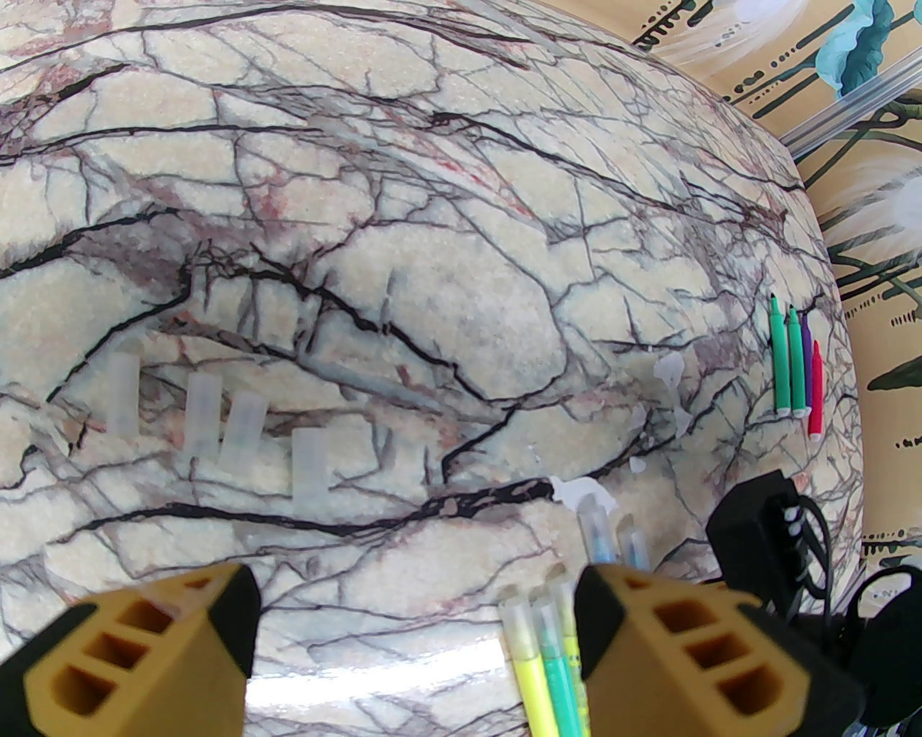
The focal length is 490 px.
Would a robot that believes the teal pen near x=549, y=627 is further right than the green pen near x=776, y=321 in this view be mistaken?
Yes
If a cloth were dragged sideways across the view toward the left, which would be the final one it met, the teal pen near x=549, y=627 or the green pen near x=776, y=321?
The teal pen
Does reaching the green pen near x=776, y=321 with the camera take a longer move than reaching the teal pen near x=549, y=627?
Yes
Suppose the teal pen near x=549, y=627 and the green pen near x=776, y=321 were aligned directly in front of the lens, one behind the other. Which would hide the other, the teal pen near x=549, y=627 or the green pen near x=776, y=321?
The teal pen
